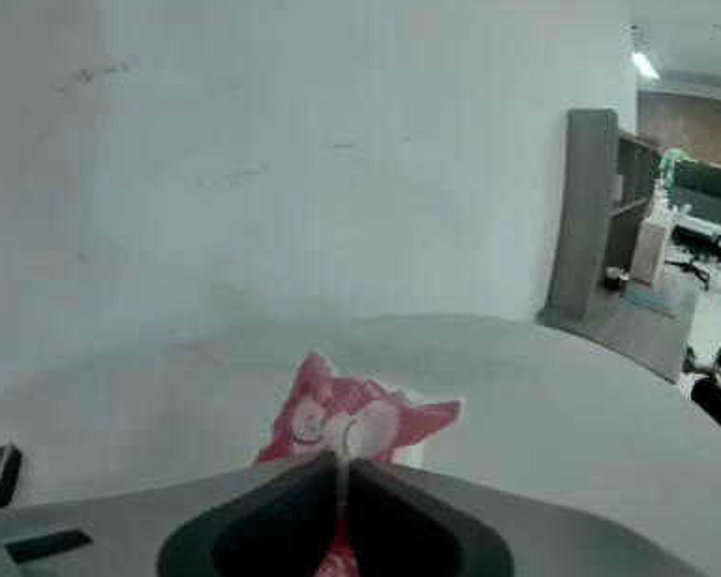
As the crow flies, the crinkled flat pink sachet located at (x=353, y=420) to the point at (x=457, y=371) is 14.0 centimeters.
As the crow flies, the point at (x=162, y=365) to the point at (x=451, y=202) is 47.8 centimeters.
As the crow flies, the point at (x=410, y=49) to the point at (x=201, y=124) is 30.8 centimeters.
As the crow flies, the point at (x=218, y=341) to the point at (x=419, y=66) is 46.3 centimeters.
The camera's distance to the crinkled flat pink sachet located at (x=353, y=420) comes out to 11.4 centimeters.
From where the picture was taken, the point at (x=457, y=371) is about 22.5 centimeters away.
